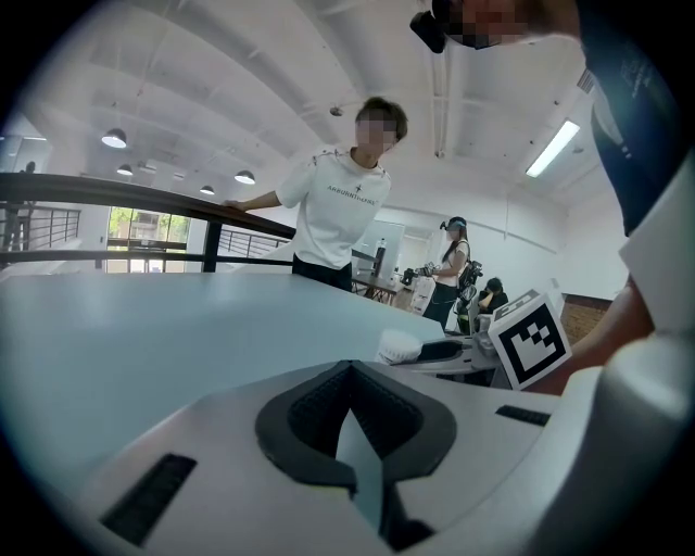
Is the surface at (332, 292) set back farther from the camera than the surface at (391, 249)? Answer in JSON.
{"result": false}
distance from the surface at (306, 251) to the surface at (384, 212) (feet)? Answer in JSON.
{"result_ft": 9.7}
How far is the surface at (306, 251) from where the picture was taken (feet)? Answer in JSON.
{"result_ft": 2.9}
From the camera, how far is the surface at (384, 212) (feet)? Answer in JSON.
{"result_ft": 11.0}
is the surface at (240, 154) further away than 6 ft from cam
Answer in JSON.
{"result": true}
distance the surface at (391, 249) and the surface at (371, 286)
Use feet. Answer in JSON.
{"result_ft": 7.3}
